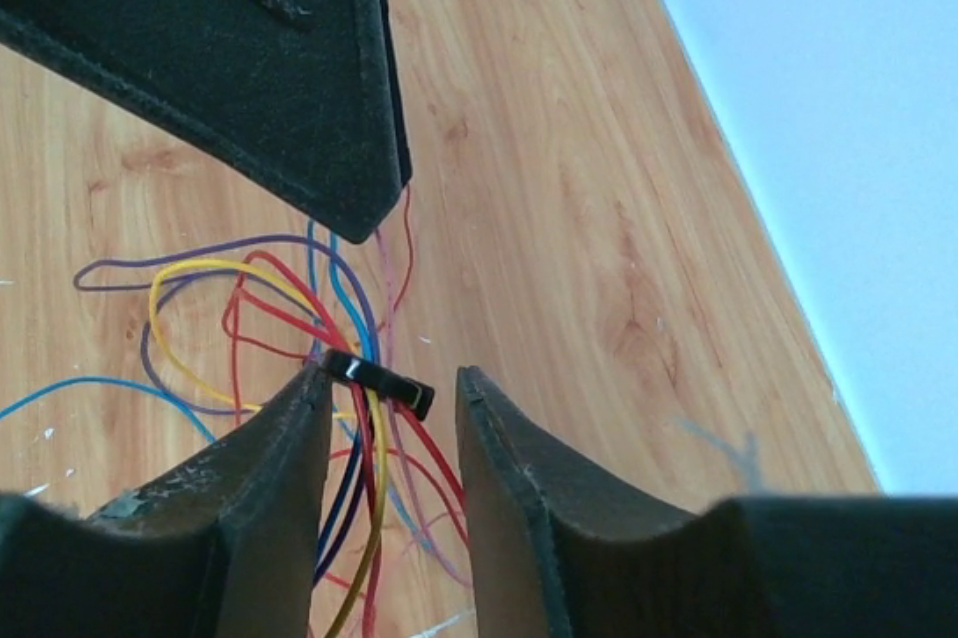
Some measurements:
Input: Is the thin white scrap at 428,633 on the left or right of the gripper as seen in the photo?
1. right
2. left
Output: 1
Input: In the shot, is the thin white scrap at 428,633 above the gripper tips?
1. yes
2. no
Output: 2
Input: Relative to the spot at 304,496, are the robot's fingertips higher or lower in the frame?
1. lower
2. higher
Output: 2
